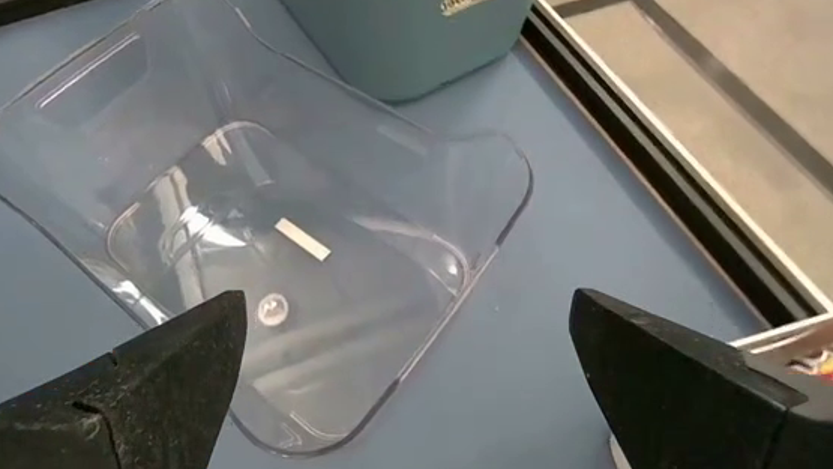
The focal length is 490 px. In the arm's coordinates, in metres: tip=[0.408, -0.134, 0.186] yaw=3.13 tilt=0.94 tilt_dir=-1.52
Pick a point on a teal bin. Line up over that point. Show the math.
Teal bin: pixel (404, 32)
Spot straight below the gripper: (421, 454)
Gap right in the image ~ 0.001 m
Gap up in the image ~ 0.233 m
Image right, in the arm's axes = (cos(yaw), sin(yaw)) = (cos(3.13), sin(3.13)) = (-1.000, 0.012)
Image up, in the arm's axes = (-sin(yaw), cos(yaw)) = (-0.012, -1.000)
Move = gap right * image right + gap up * image up = 0.001 * (-1.000, 0.012) + 0.233 * (-0.012, -1.000) = (-0.004, -0.233) m
New position = tip + move = (0.408, -0.134) + (-0.004, -0.233) = (0.404, -0.367) m
Distance to move = sqrt((-0.004)**2 + (-0.233)**2) = 0.233 m
Lined up to begin with (within 0.02 m)? 0.233 >= 0.02, so no
